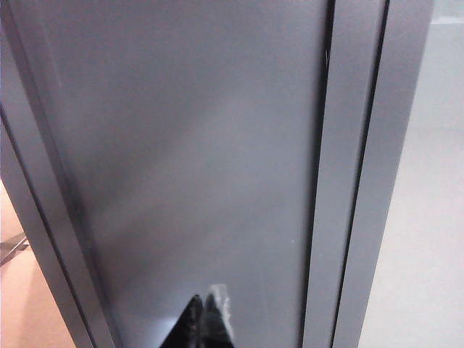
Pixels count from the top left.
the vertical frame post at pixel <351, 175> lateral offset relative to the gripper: 3.8 inches to the right
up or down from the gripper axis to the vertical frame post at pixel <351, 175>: down
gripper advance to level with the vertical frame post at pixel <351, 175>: 6.2 inches
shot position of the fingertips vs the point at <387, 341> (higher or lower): higher
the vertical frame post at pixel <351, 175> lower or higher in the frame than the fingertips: higher
